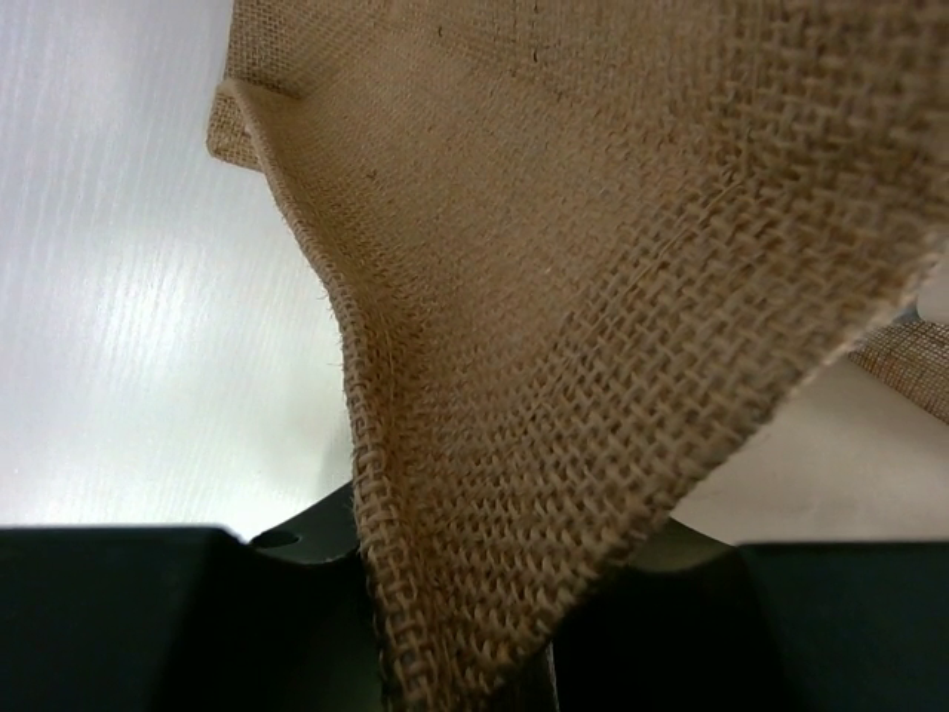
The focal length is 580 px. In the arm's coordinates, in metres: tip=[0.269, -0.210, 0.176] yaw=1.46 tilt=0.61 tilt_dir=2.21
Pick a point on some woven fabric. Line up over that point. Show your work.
Woven fabric: pixel (590, 226)
Spot straight below the gripper: (335, 261)
Offset right in the image ≈ 0.001 m
Offset up in the image ≈ 0.061 m
Image right, in the arm's axes = (cos(yaw), sin(yaw)) = (cos(1.46), sin(1.46)) = (0.111, 0.994)
Image up, in the arm's axes = (-sin(yaw), cos(yaw)) = (-0.994, 0.111)
Move = offset right × image right + offset up × image up = 0.001 × (0.111, 0.994) + 0.061 × (-0.994, 0.111) = (-0.061, 0.008) m
New position = tip + move = (0.269, -0.210) + (-0.061, 0.008) = (0.208, -0.202) m
Length of the move = √((-0.061)² + 0.008²) = 0.062 m
Lined up already (within 0.02 m)? 0.062 ≥ 0.02, so no
